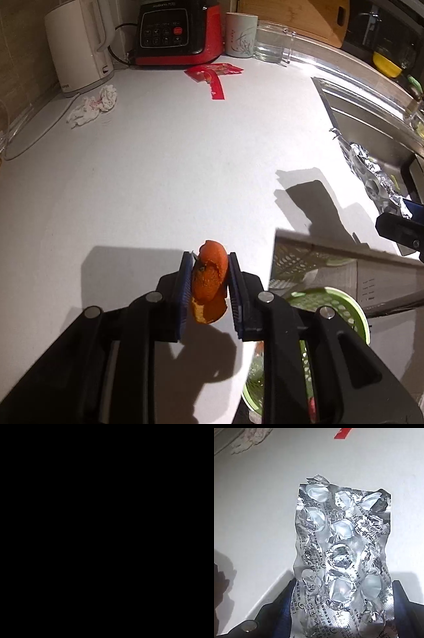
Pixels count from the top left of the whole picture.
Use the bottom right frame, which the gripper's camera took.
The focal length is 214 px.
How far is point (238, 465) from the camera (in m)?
0.37
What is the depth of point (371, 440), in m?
0.31
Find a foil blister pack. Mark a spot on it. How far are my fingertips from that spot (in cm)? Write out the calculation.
Where the fingertips would meet: pixel (345, 591), depth ≈ 12.9 cm
Foil blister pack: pixel (342, 568), depth ≈ 12.0 cm
Forward = object depth - fingertip depth = 12.0 - 12.9 = -0.9 cm
Right of the fingertips ≈ -0.1 cm
Down from the fingertips ≈ -1.6 cm
Straight-line distance = sqrt(forward^2 + right^2 + down^2) = sqrt((-0.9)^2 + (-0.1)^2 + (-1.6)^2) = 1.8 cm
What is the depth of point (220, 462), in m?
0.41
